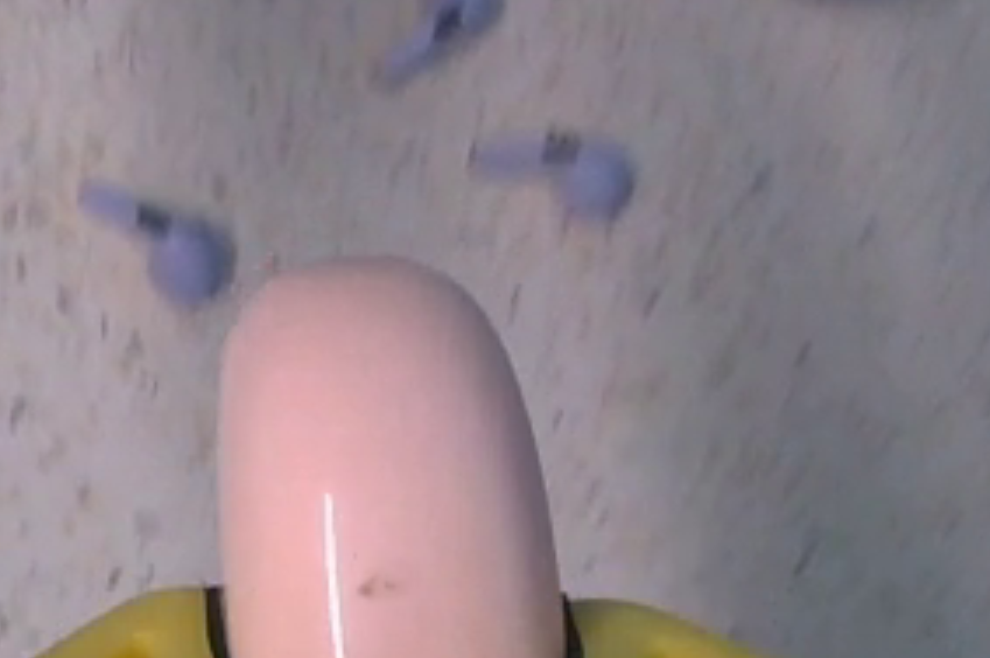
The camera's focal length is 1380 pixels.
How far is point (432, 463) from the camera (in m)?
0.081
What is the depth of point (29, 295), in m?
0.281
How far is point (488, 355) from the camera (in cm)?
9.1
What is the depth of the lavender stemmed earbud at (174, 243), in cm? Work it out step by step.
True span ≈ 3.0 cm
Edges: (126, 190), (220, 293)
Span in pixels = √((220 - 126)² + (293 - 190)²) = 139 px
Depth = focal length · true span / span in pixels = 1380 · 3.0 / 139 = 29.8 cm
